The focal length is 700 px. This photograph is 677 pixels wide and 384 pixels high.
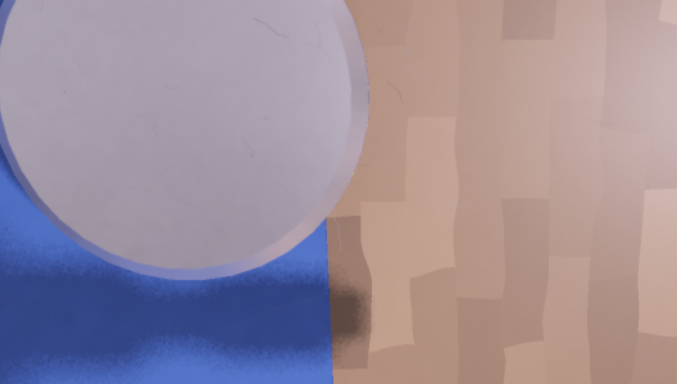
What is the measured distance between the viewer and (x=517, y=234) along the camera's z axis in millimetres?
194

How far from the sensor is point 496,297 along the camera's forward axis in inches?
7.76

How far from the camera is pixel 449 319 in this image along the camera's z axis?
199 millimetres

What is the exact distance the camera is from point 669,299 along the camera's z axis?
0.644 feet

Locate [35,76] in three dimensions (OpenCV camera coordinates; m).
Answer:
(-0.066, -0.025, 0.153)

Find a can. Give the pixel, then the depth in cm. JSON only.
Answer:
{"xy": [178, 93], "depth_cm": 15.3}

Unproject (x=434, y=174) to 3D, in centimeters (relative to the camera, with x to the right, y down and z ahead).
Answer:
(2.6, -0.5, 19.1)

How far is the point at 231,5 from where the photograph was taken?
0.150 metres

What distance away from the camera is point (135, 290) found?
199mm

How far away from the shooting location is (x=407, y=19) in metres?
0.184

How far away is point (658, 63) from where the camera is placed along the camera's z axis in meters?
0.184
